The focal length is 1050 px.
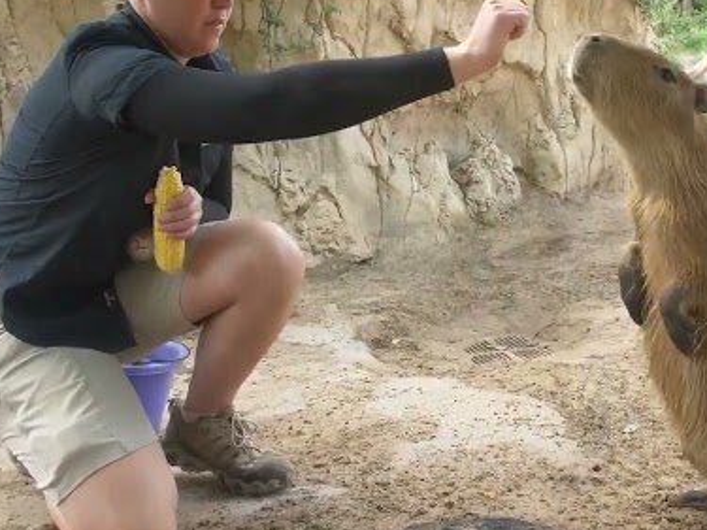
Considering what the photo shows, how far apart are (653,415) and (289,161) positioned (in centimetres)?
297

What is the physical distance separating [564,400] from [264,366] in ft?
4.17

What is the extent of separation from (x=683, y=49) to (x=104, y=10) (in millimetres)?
10599

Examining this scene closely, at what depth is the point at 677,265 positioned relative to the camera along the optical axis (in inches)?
106

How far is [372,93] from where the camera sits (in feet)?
6.93

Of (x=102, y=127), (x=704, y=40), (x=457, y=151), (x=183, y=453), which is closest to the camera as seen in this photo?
(x=102, y=127)

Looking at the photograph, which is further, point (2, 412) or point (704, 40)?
point (704, 40)

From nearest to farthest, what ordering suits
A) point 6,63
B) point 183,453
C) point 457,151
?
point 183,453 → point 6,63 → point 457,151

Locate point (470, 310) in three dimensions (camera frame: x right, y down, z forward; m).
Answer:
(0.63, 0.24, 5.65)

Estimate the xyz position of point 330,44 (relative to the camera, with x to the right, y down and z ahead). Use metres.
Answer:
(-0.13, -1.31, 6.19)

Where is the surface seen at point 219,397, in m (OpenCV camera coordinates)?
(-0.39, 0.38, 3.10)

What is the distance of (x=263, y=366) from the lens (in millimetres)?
4431

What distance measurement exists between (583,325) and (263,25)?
2.40 metres

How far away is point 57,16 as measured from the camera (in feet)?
18.1

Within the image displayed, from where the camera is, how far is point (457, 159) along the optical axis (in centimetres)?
708

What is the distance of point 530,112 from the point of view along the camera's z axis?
757cm

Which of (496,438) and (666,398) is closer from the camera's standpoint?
(666,398)

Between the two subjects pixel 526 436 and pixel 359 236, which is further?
pixel 359 236

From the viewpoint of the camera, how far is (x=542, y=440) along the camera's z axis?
342cm

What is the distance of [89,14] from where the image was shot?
18.2 feet

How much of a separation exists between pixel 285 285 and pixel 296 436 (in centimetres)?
80

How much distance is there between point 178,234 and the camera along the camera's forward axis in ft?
8.55

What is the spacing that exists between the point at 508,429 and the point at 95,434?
4.91 ft
